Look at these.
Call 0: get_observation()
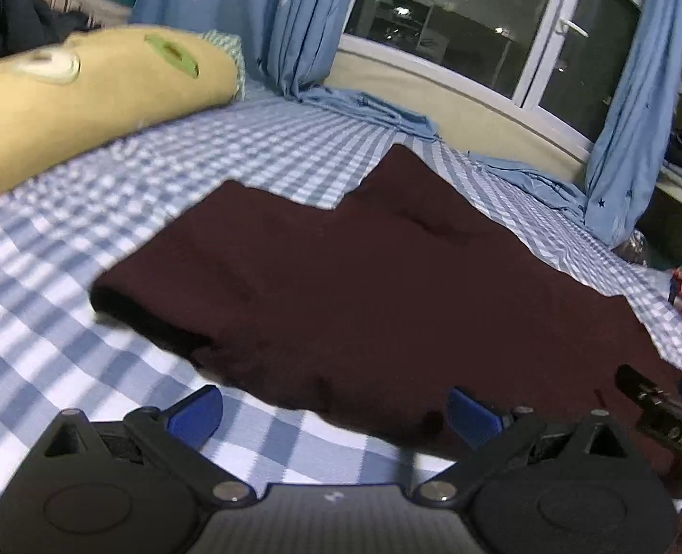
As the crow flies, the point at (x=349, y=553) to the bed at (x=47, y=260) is twenty-six centimetres.
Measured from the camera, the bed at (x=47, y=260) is nineteen centimetres away.
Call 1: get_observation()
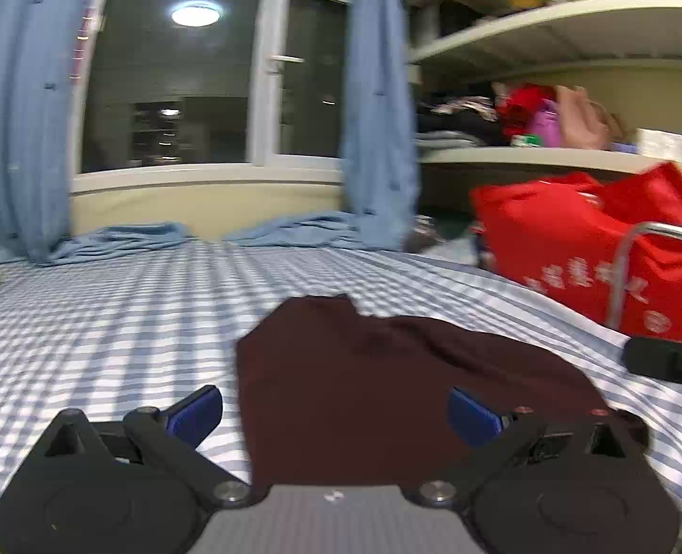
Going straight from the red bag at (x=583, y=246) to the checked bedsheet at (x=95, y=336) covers eighty-three centimetres.
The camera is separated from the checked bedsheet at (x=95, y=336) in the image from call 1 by forty-four centimetres.
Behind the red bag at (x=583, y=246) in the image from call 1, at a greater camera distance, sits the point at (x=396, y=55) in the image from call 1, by seventy centimetres.
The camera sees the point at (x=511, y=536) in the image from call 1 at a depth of four centimetres.
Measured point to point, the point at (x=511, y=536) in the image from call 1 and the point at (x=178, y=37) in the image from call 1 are one hundred seventy-seven centimetres apart.
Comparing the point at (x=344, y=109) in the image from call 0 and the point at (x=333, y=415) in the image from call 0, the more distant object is the point at (x=344, y=109) in the image from call 0.
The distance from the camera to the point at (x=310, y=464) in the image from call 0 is fourteen centimetres.
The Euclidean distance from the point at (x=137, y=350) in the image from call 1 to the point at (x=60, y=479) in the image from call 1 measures forty-three centimetres.
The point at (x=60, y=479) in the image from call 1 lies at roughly five centimetres from the camera.
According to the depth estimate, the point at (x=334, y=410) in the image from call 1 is thirty-one centimetres from the camera.
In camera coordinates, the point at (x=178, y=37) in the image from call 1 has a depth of one hundred eighteen centimetres.
